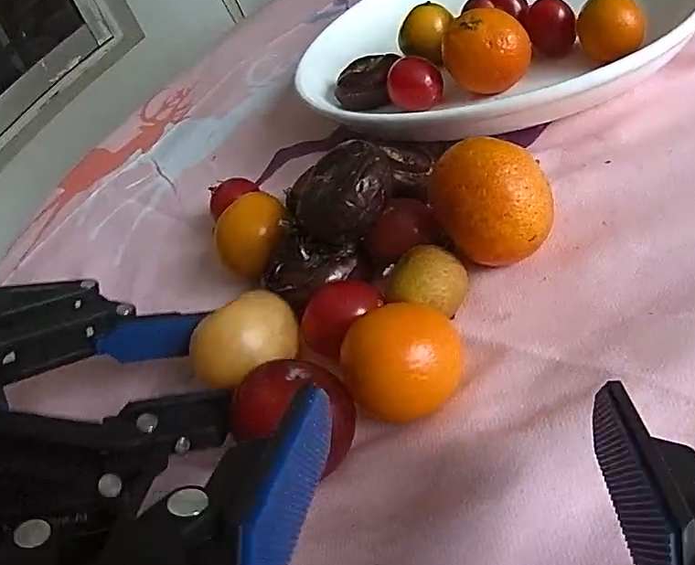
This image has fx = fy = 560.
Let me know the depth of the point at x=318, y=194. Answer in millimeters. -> approx. 208 mm
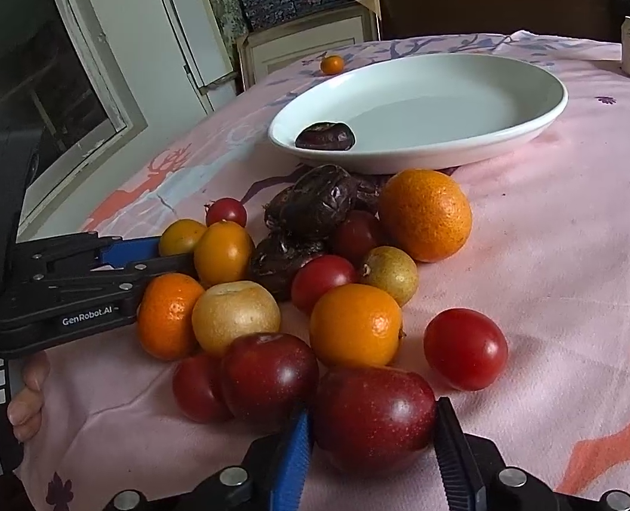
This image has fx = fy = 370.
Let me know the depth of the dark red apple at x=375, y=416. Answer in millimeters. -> approx. 94 mm
